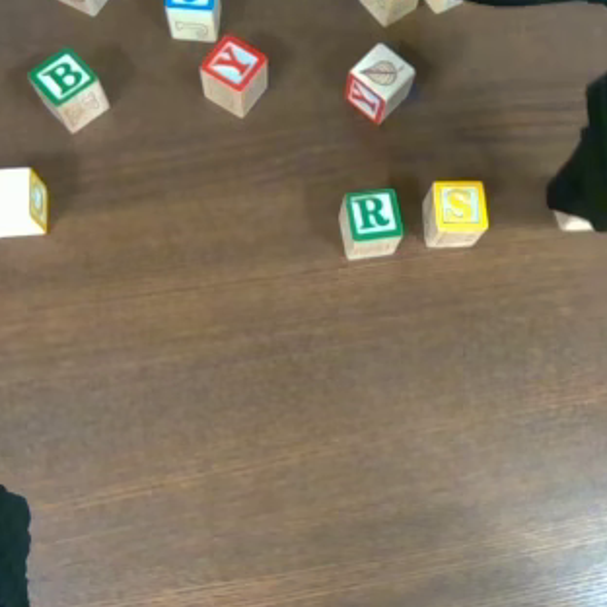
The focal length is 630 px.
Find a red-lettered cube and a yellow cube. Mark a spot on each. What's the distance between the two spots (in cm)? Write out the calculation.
Red-lettered cube: pixel (236, 63), depth ≈ 37.7 cm
Yellow cube: pixel (458, 222), depth ≈ 36.3 cm
Gap in the image plane ≈ 16.2 cm
Depth gap = 37.7 − 36.3 = 1.4 cm
Distance = √(gap in the image plane² + depth gap²) = √(16.2² + 1.4²) = 16.3 cm
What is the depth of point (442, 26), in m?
0.435
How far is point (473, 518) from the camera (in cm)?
34.9
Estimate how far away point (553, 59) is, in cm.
43.6
